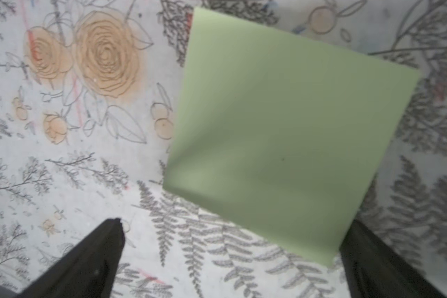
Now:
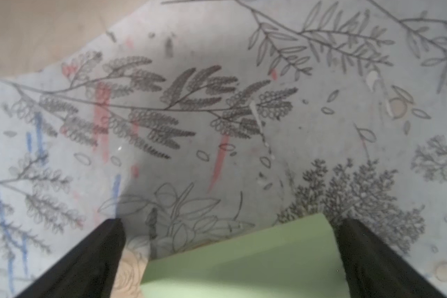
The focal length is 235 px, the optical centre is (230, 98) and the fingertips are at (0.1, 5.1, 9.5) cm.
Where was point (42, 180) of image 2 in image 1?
out of view
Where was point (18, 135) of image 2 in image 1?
out of view
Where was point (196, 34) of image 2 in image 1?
out of view
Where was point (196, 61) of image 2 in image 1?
out of view
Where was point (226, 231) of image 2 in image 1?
[105, 0]
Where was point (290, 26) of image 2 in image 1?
out of view
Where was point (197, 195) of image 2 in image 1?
out of view
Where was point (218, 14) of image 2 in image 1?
out of view
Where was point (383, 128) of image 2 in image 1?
out of view
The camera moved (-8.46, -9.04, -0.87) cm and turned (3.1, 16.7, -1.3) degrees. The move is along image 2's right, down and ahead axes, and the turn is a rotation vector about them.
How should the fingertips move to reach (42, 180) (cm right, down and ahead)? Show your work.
In image 1: out of view, so can't triangulate
Estimated depth ≈ 9.5 cm
Right of the camera ≈ -7.7 cm
Down from the camera ≈ 3.1 cm
Offset = (right, down, depth) - fingertips = (-7.7, 3.1, 9.5) - (0.1, 5.1, 9.5) = (-7.8, -2.0, 0.0) cm
If I closed now, would that point be between the fingertips? no
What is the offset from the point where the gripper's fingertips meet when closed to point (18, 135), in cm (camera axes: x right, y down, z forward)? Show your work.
In image 1: out of view, so can't triangulate
Estimated depth ≈ 9.2 cm
Right of the camera = (x - centre x) × depth / focal length = (18 - 230) × 9.2 / 235 = -8.3 cm
Down from the camera = (y - centre y) × depth / focal length = (135 - 98) × 9.2 / 235 = 1.4 cm
Offset = (right, down, depth) - fingertips = (-8.3, 1.4, 9.2) - (0.1, 5.1, 9.5) = (-8.4, -3.7, -0.3) cm
If I closed now, would that point be between the fingertips? no
